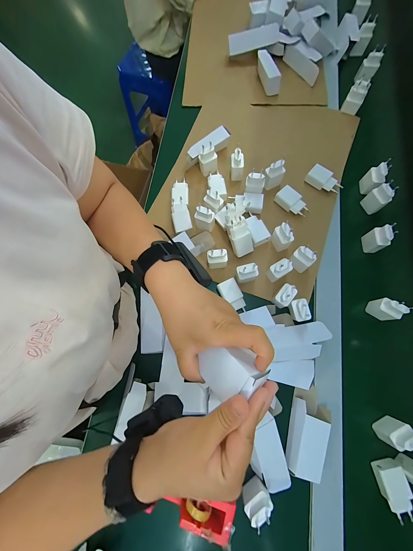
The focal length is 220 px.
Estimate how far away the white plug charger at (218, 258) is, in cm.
44.5
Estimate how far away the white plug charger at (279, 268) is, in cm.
43.7
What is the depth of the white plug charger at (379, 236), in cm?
45.5
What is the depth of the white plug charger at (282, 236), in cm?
45.5
